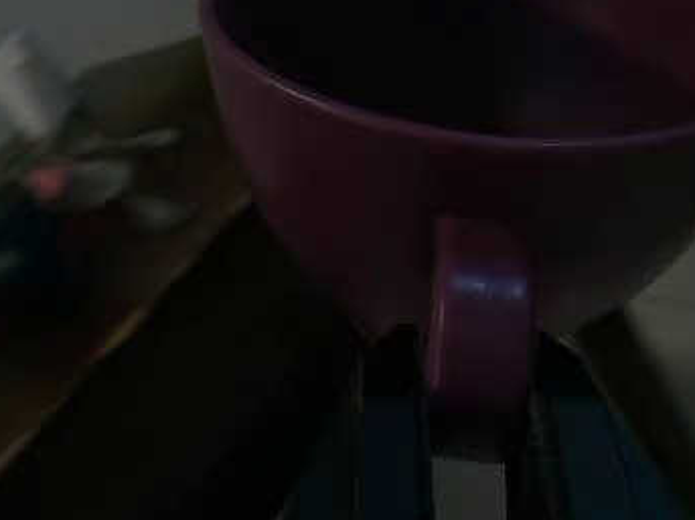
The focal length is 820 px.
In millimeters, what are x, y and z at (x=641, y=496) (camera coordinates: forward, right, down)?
(75, 27, 22)

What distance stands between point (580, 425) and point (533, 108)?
109 millimetres

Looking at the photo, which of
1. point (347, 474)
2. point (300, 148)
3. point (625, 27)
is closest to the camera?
point (347, 474)

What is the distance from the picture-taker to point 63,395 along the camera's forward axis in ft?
1.177

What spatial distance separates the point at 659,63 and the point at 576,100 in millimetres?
20

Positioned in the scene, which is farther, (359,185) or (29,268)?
(29,268)

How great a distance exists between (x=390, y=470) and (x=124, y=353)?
0.316m

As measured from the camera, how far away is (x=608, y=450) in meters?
0.079

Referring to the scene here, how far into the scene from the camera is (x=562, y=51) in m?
0.173

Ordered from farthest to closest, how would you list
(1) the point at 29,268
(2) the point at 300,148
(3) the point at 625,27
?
(1) the point at 29,268
(3) the point at 625,27
(2) the point at 300,148

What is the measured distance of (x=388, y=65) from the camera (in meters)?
0.175

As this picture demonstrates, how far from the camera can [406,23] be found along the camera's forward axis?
0.570 ft

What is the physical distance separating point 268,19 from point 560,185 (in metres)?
0.081

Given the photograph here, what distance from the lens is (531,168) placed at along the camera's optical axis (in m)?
0.091

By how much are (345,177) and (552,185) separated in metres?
0.025

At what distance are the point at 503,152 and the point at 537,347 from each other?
2.3 centimetres

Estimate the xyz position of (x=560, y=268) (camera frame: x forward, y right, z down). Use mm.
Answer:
(104, 27, 1)

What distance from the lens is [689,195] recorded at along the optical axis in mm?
102

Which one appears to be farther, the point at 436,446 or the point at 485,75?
the point at 485,75

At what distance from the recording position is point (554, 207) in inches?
3.74

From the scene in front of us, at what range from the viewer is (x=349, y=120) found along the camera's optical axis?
0.095 metres

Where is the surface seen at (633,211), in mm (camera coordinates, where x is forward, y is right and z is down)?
(99, 35, -6)

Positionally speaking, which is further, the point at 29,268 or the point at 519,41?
the point at 29,268
